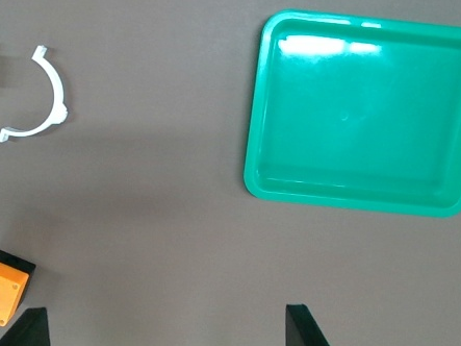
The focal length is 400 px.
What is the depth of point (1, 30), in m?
0.57
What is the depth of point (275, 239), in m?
0.63
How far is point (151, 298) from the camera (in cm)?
65.9
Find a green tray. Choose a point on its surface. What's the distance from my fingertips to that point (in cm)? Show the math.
Where the fingertips would meet: at (167, 313), depth ≈ 16.4 cm
Green tray: at (373, 109), depth ≈ 58.3 cm
Forward = object depth − fingertip depth = 58.3 − 16.4 = 41.9 cm
Right of the fingertips ≈ 27.1 cm
Down from the fingertips ≈ -14.2 cm
Distance = √(forward² + right² + down²) = √(41.9² + 27.1² + (-14.2)²) = 51.9 cm
